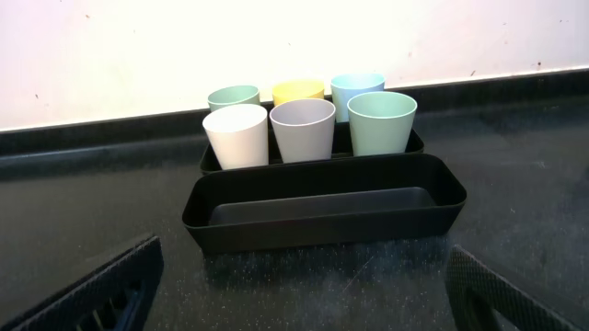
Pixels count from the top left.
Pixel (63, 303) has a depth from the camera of 61 millimeters.
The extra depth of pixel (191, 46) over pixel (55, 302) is 379 millimeters.
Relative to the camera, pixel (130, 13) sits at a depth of 419 millimeters.
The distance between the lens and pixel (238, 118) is 378 millimeters.
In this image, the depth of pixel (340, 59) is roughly 445 millimeters.
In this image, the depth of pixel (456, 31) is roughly 427 millimeters.
